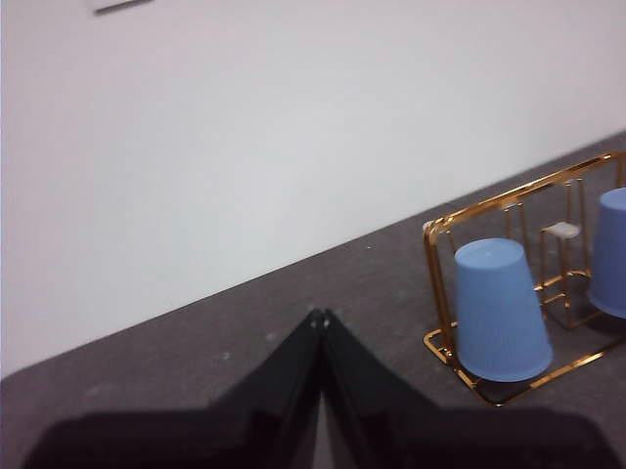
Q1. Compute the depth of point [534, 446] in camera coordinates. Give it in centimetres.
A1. ~5.2 centimetres.

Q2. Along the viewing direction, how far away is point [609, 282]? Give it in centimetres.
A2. ~42.8 centimetres.

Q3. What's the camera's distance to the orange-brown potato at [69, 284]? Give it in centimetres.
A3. Can't see any orange-brown potato.

